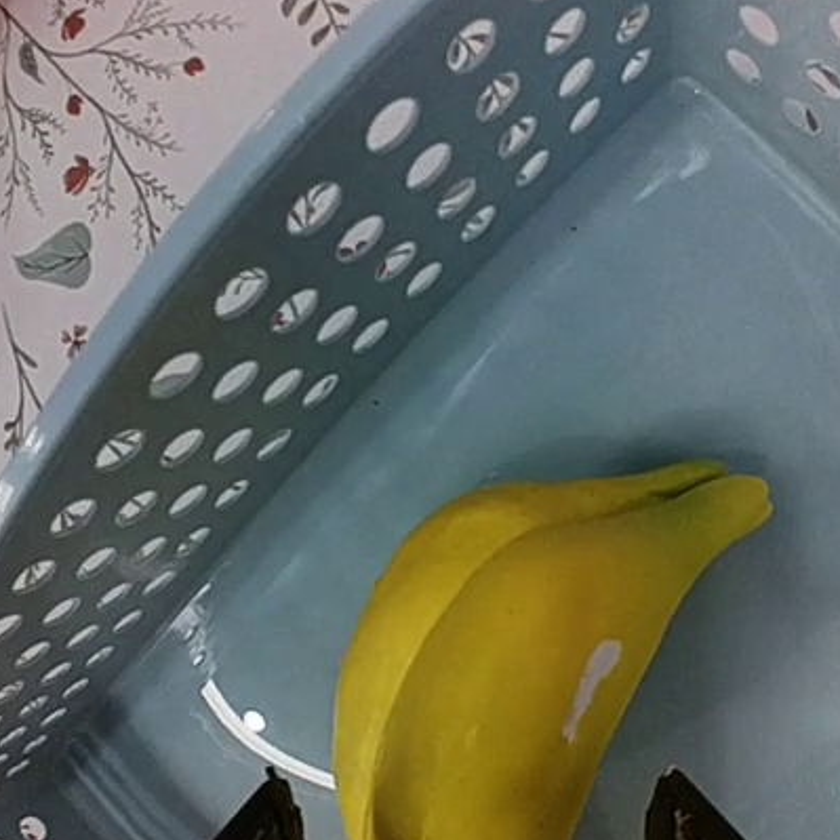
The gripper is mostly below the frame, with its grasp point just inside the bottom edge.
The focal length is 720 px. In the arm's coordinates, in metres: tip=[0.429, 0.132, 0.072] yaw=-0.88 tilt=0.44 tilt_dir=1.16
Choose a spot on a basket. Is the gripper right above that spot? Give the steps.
Basket: pixel (611, 205)
Going straight down, the gripper lands at: (529, 661)
Offset right in the picture: about 0.020 m
Offset up in the picture: about 0.099 m
Picture right, in the arm's axes = (cos(yaw), sin(yaw)) = (cos(-0.88), sin(-0.88)) = (0.637, -0.771)
Picture up, in the arm's axes = (-sin(yaw), cos(yaw)) = (0.771, 0.637)
Move = offset right * picture right + offset up * picture up = 0.020 * (0.637, -0.771) + 0.099 * (0.771, 0.637) = (0.089, 0.048) m
Target = tip + move = (0.429, 0.132) + (0.089, 0.048) = (0.518, 0.180) m
Distance to move = sqrt(0.089^2 + 0.048^2) = 0.101 m
Lined up (within 0.02 m)? 0.101 >= 0.02, so no
